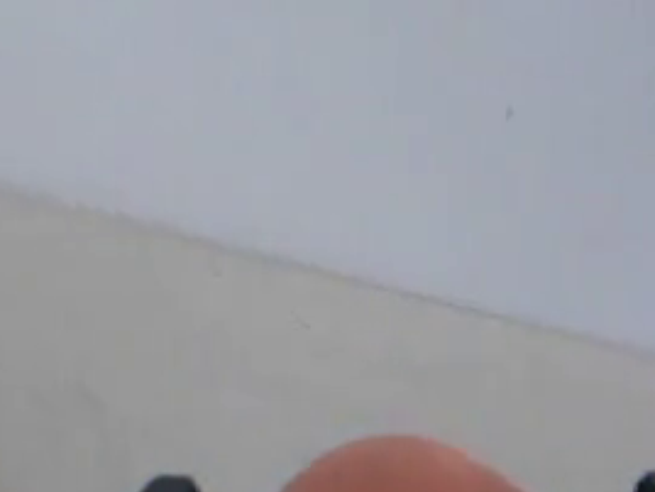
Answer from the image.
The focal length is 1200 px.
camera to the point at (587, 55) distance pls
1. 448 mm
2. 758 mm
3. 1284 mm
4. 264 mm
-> 1
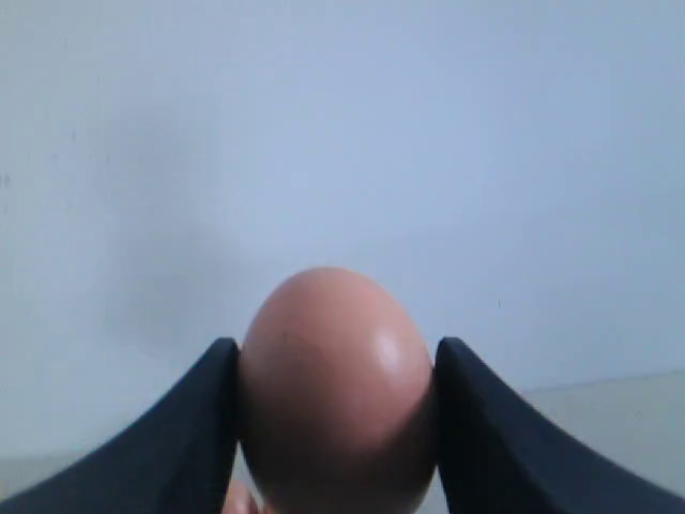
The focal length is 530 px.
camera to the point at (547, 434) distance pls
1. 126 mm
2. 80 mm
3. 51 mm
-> 2
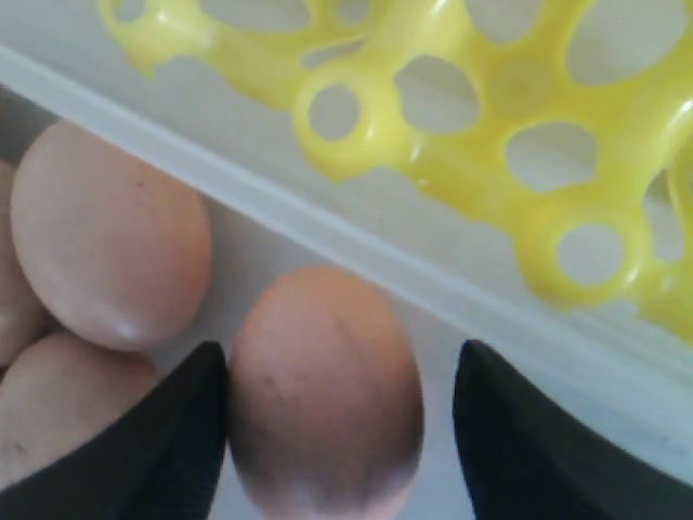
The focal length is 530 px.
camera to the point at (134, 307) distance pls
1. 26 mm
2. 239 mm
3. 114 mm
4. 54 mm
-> 3
